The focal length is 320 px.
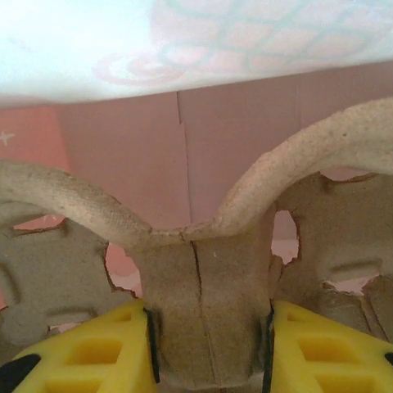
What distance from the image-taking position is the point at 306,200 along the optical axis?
0.09 meters

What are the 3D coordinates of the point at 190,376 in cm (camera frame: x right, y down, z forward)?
(-0.1, 4.4, 7.8)

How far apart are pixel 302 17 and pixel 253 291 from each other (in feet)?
0.41

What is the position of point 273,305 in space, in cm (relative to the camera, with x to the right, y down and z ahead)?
(2.0, 2.9, 8.4)

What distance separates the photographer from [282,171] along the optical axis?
67mm

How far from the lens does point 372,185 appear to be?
9.2 cm

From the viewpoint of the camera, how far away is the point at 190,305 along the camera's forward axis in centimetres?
7.6

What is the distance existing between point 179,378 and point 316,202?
0.200ft

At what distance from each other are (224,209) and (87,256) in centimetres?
5.3

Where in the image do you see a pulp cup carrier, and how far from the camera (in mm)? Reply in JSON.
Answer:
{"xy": [217, 286], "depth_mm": 75}

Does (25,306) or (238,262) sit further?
(25,306)

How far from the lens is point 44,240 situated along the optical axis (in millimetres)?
100

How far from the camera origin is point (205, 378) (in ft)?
0.26

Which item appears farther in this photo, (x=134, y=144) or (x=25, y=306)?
(x=134, y=144)

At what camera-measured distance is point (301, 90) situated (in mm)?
155

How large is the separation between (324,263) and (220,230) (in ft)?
0.16

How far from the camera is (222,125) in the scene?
0.557 feet

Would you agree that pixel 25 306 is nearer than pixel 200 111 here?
Yes
